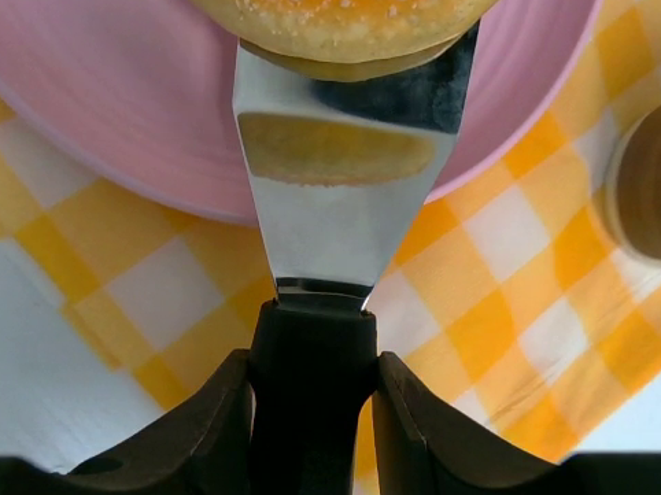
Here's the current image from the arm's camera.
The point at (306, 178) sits 12.1 centimetres from the camera.
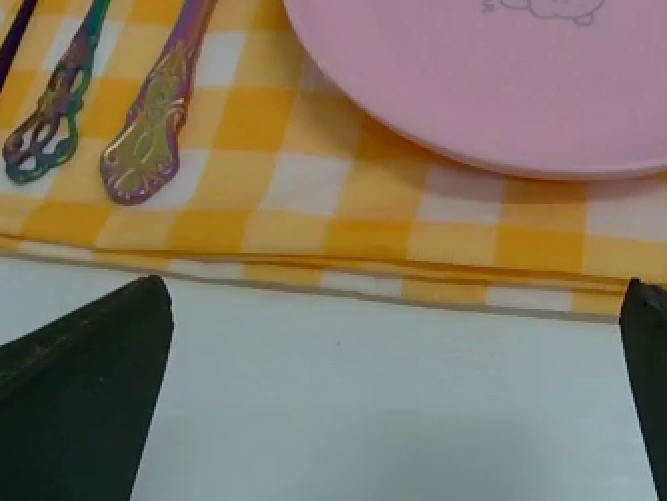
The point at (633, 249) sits 22.0 centimetres from the camera.
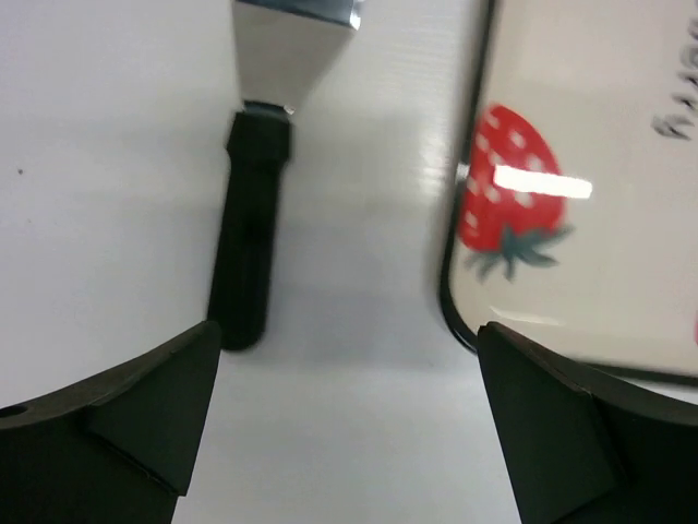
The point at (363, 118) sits 21.3 centimetres from the camera.
